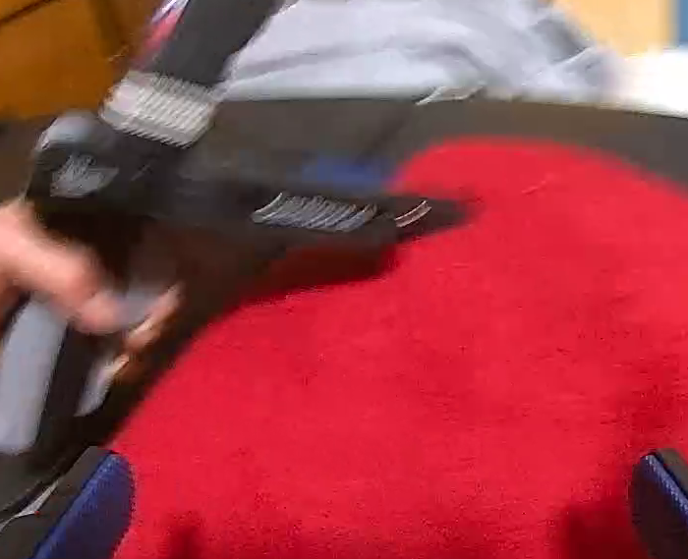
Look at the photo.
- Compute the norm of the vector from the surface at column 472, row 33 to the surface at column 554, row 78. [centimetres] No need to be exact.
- Best guess: 12 cm.
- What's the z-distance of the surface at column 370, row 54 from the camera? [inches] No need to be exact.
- It's about 29 in away.
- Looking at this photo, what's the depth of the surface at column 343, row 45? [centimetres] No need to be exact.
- Close to 74 cm.
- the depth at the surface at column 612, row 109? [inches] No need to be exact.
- 16 in.
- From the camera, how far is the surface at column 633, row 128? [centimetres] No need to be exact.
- Somewhere near 37 cm.
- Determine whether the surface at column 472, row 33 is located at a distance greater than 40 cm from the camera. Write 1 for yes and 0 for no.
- 1
